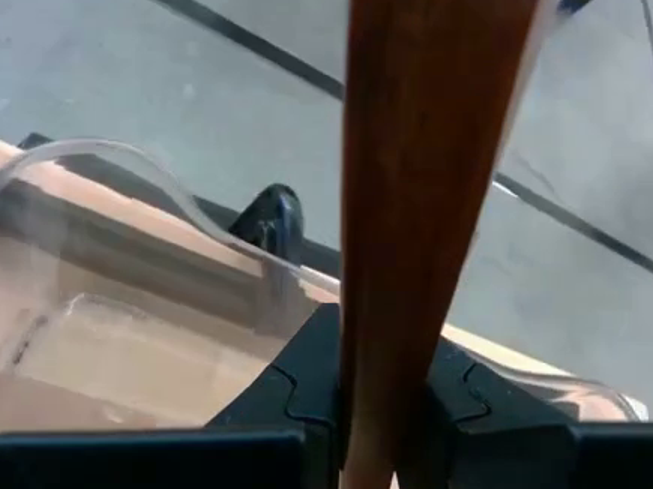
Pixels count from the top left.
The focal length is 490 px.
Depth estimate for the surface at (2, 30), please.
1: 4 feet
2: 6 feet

1: 4 feet

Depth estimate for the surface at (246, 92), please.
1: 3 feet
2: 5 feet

2: 5 feet

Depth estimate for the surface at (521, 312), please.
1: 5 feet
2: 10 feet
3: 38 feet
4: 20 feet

1: 5 feet

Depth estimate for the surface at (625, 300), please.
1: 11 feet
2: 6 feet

2: 6 feet

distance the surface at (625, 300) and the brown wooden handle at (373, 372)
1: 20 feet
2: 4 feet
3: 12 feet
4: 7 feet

4: 7 feet

